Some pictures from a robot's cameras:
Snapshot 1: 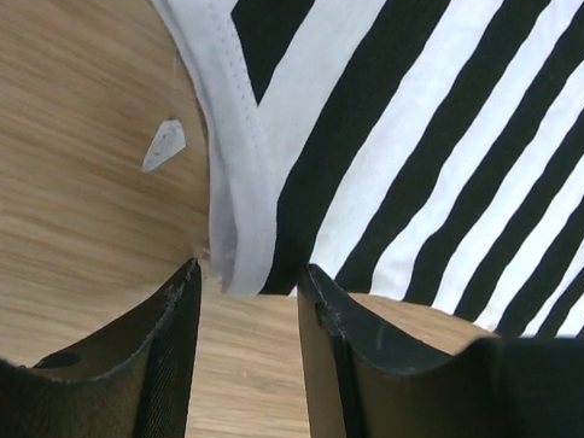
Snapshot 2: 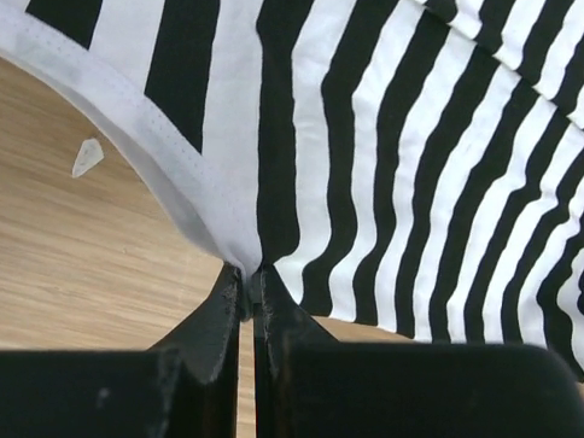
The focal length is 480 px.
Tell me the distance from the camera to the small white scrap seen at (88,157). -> ~6.9 inches
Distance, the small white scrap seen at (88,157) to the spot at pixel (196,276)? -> ~2.8 inches
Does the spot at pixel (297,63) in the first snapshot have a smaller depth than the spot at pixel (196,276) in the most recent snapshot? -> yes
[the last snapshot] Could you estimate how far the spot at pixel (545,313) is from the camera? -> ~13.4 inches
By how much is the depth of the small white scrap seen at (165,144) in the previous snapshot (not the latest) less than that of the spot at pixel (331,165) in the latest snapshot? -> 3.7 inches
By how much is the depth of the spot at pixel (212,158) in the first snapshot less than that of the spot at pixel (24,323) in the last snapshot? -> 1.9 inches
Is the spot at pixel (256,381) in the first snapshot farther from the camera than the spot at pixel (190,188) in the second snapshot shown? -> yes
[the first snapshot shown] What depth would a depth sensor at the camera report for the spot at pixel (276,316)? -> ~6.8 inches
